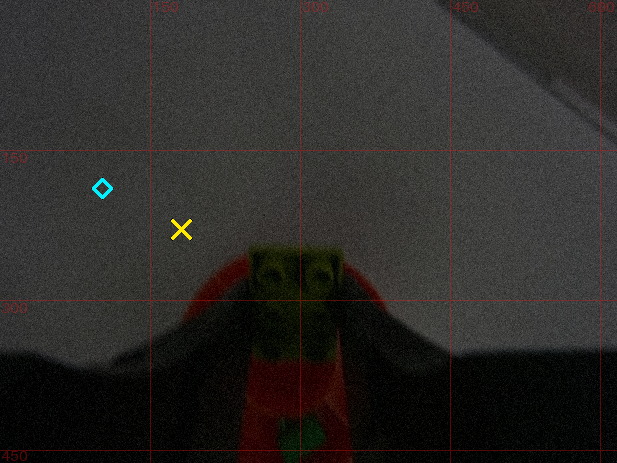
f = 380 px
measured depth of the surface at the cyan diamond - 37.4 centimeters
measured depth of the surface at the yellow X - 36.6 centimeters
